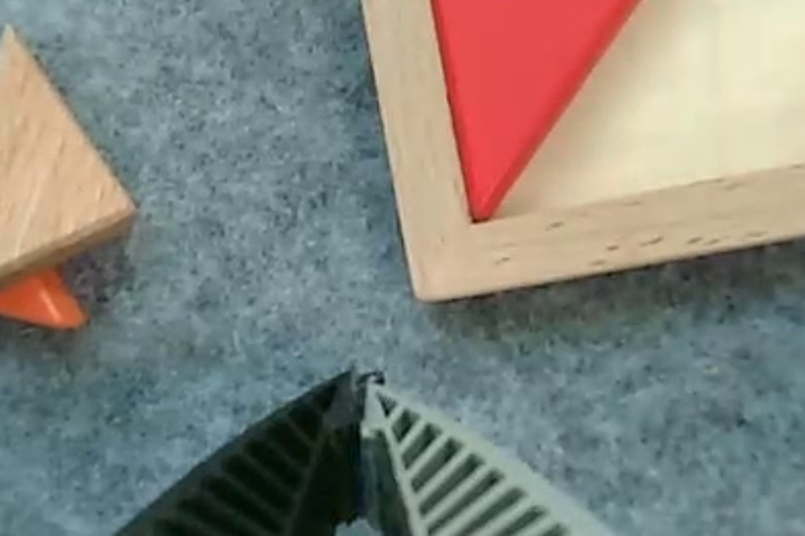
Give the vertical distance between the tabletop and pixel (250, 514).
about 3.4 cm
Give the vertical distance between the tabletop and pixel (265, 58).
about 0.0 cm
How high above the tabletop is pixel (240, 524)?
about 3.6 cm
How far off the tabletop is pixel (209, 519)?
about 3.6 cm
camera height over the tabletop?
about 13.3 cm
